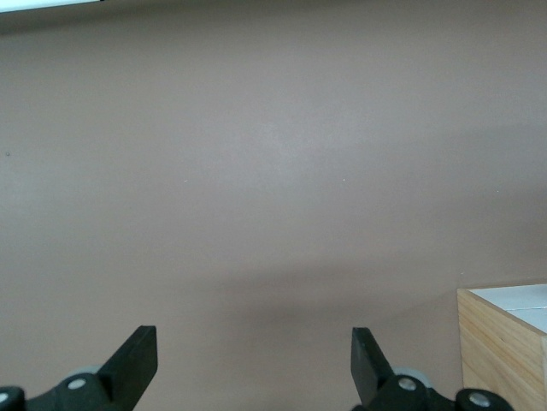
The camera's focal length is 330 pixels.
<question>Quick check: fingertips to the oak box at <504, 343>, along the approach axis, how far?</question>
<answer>About 26.1 cm along the axis.</answer>
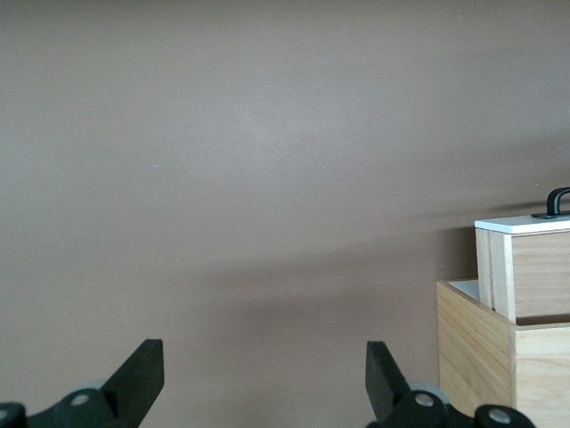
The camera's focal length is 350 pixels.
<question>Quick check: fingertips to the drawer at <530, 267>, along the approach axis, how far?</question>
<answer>About 28.8 cm along the axis.</answer>
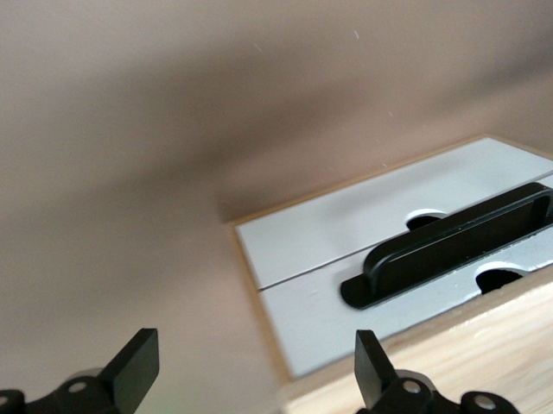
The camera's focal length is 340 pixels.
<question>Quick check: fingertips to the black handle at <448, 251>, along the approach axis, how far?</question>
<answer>About 10.0 cm along the axis.</answer>
